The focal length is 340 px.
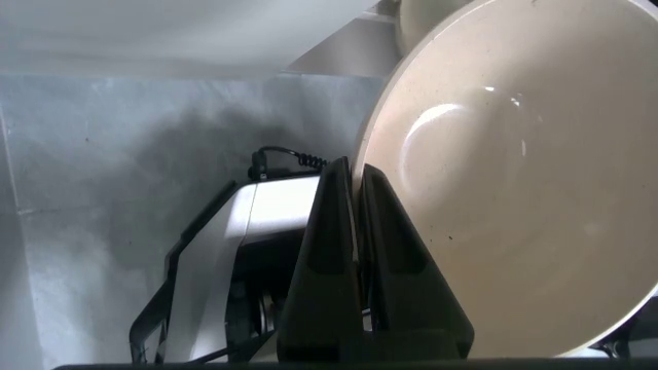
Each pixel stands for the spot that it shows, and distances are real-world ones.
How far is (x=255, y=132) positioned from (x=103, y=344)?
553mm

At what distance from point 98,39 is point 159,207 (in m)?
0.432

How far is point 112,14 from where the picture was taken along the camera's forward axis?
0.273 metres

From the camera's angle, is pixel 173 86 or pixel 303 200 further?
pixel 173 86

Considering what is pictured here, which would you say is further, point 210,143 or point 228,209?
point 210,143

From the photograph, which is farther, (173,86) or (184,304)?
(173,86)

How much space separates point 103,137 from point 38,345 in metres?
0.424

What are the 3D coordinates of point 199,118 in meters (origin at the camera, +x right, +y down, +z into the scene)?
(-0.270, -0.149, 0.709)

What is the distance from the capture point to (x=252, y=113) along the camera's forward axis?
2.487ft

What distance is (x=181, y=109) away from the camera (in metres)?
0.690

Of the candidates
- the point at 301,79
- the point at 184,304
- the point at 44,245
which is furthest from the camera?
the point at 301,79

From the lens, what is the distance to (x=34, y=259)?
2.003 ft

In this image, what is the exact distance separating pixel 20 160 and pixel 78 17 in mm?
462

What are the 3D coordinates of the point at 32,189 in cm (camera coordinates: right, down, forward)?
(-53.0, 0.2, 59.5)

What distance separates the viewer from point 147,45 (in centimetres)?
35.7

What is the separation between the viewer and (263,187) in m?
0.553

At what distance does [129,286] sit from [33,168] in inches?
11.18

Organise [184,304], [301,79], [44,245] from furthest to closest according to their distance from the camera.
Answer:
[301,79] → [44,245] → [184,304]

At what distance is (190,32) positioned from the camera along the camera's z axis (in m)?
0.333

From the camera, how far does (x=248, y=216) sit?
1.800 ft

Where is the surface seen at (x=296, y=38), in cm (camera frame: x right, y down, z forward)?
(-3.6, -17.3, 38.5)

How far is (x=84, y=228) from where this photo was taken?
640 mm

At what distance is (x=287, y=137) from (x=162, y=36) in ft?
1.558
